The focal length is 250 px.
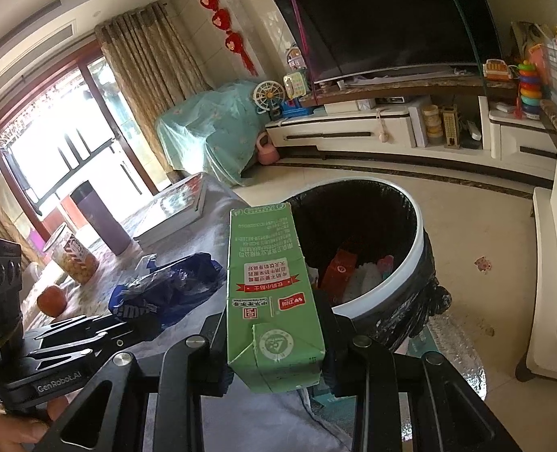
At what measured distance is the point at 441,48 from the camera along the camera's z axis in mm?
715

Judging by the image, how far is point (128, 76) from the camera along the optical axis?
1713mm

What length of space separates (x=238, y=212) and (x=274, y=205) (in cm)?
1.8

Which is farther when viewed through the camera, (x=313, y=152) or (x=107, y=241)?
(x=313, y=152)

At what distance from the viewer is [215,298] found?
9.54 inches

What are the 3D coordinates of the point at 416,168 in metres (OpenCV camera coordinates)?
(0.684, -0.288, 1.077)

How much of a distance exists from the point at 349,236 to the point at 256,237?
23.1 centimetres

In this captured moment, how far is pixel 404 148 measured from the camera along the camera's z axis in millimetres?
1079

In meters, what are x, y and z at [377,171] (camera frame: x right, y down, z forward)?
(0.519, -0.288, 1.218)

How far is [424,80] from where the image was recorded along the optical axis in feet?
2.742

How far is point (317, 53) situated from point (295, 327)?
1.568 meters

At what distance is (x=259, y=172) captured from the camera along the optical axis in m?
1.855

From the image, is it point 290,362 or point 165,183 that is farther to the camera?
point 165,183

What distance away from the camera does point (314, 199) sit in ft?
1.000

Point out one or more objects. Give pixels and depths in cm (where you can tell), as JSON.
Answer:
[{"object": "purple tumbler", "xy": [100, 219], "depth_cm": 45.6}, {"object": "orange fruit", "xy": [51, 300]}, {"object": "green drink carton", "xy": [270, 288], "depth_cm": 8.4}, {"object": "snack jar", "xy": [74, 256], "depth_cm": 44.7}]

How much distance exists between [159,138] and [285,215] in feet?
7.787

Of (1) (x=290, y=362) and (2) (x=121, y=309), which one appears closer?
(1) (x=290, y=362)

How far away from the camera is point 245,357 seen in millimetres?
66
